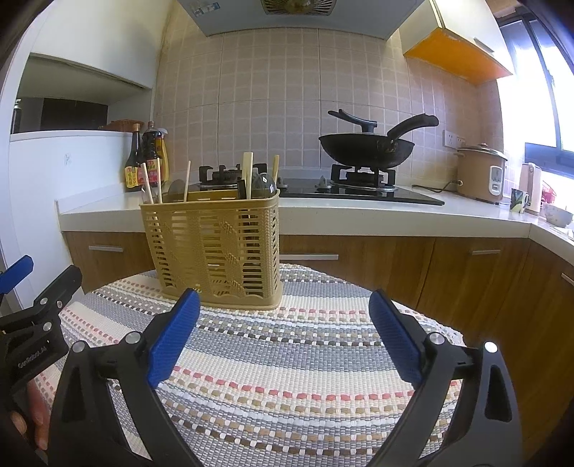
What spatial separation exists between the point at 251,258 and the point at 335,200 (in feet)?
0.785

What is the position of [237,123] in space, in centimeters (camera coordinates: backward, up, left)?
(-85.2, 47.3, 21.0)

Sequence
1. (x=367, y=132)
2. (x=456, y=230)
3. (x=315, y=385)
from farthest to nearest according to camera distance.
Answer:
(x=367, y=132) → (x=456, y=230) → (x=315, y=385)

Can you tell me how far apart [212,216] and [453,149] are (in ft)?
3.902

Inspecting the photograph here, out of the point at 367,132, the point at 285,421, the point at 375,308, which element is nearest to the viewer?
the point at 375,308

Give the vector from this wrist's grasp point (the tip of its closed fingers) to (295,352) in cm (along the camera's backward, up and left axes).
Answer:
(-7.8, -8.7, -0.8)

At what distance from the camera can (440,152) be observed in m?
0.847

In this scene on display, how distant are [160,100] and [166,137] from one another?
20.8 centimetres

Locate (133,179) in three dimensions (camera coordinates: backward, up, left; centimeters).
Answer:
(-66.7, 20.3, 57.5)

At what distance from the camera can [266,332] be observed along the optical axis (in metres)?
0.236

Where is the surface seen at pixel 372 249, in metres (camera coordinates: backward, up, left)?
(-0.401, -0.029, -0.164)

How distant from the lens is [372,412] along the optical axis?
0.130 metres

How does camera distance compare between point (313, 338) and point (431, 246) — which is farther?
point (431, 246)

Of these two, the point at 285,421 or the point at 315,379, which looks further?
the point at 315,379

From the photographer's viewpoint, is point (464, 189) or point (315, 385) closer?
point (315, 385)

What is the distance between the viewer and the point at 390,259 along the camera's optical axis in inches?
16.17

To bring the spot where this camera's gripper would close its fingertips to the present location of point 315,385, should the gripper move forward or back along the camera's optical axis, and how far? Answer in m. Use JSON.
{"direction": "forward", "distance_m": 0.037}

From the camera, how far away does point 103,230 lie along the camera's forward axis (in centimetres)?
38.2

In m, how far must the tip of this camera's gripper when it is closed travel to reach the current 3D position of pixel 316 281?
0.214

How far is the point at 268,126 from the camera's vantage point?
0.855 meters

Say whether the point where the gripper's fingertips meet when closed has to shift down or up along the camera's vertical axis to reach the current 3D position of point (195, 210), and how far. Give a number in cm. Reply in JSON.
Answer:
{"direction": "up", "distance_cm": 6.3}

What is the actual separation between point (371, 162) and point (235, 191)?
430 mm

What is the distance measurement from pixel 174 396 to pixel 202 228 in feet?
0.605

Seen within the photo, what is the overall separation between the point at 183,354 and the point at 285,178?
0.813 meters

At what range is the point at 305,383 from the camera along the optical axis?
170 mm

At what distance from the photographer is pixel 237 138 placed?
873mm

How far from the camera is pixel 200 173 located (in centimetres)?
66.3
